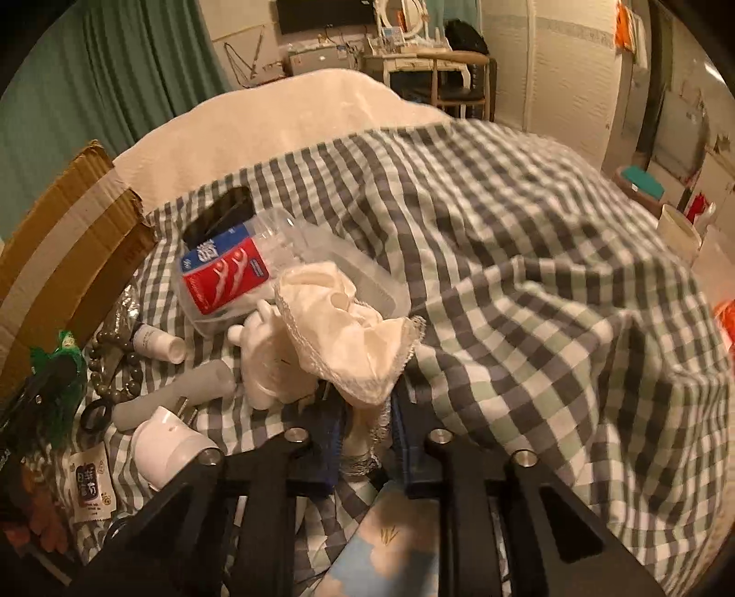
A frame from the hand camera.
distance from camera to the point at (505, 238)? I need it in centimetres. Answer: Around 15.6 cm.
Depth of the point at (242, 83) minus depth of the point at (275, 396)? I need it in centimetres. Answer: About 133.6 cm.
Work out which of the point at (363, 202) and the point at (506, 396) is closer to the camera. Answer: The point at (506, 396), by the look of it.
Say whether the point at (268, 199) is located less than 40 cm from the camera that shot this. Answer yes or no. Answer: Yes.
Guess how far the point at (494, 169) is from the lens. I need it in centimetres. Answer: 19.5 cm.
